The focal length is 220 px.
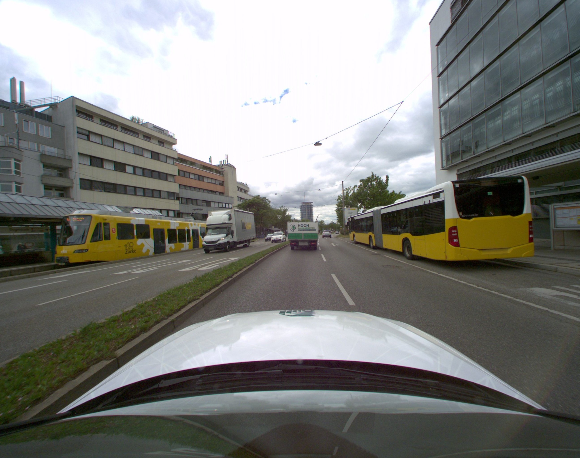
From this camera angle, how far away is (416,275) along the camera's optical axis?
22.5ft

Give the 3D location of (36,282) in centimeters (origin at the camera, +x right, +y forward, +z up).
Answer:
(-1018, 859, -214)

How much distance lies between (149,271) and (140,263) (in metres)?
4.92

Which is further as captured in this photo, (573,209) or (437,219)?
(573,209)

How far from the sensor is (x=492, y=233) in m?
7.00

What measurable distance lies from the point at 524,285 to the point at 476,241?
1889 millimetres

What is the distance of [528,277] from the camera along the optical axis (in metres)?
6.06

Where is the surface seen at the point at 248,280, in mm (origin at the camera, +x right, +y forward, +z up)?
(-1371, 6607, -1572)

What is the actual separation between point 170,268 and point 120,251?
8595mm

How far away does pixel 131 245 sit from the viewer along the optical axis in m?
16.4

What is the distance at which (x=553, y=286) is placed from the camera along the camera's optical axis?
5.11 m

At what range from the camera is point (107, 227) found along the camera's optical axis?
579 inches

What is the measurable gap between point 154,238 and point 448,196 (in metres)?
21.0

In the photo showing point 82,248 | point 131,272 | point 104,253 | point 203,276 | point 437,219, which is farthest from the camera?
point 104,253

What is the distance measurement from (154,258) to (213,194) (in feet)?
168

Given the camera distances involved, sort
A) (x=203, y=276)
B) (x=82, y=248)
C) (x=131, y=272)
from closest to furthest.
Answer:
(x=203, y=276), (x=131, y=272), (x=82, y=248)

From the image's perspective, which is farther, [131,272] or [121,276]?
[131,272]

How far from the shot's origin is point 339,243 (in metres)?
23.0

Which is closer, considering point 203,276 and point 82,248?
point 203,276

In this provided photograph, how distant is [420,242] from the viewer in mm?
9146

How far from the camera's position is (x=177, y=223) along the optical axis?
2258 centimetres

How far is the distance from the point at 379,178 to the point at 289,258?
18.6m

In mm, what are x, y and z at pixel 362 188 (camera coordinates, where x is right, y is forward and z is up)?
(7810, 24790, 4458)
